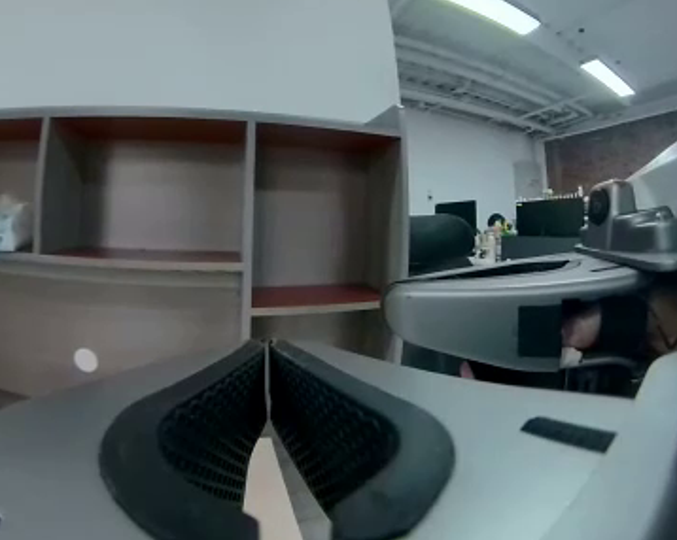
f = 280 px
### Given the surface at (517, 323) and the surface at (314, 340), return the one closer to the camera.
surface at (517, 323)

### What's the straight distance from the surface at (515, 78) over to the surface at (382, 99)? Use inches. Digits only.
144.7

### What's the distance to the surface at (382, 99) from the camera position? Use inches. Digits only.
22.2

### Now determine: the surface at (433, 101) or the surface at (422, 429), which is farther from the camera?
surface at (433, 101)

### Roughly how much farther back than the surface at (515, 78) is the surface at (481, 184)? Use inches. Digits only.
44.2

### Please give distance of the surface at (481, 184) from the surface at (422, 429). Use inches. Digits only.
182.5

